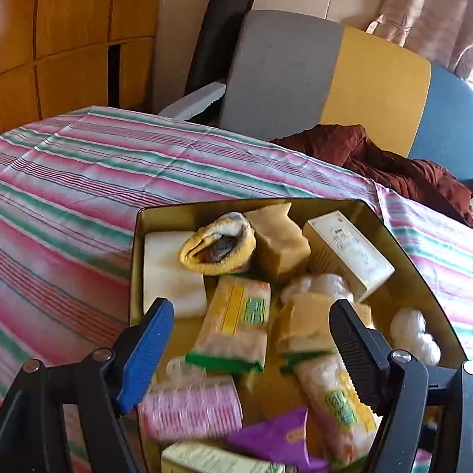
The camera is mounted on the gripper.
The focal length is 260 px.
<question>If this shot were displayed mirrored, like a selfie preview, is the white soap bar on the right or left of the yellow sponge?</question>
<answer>right</answer>
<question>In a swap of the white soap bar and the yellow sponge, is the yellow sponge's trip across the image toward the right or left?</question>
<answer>left</answer>
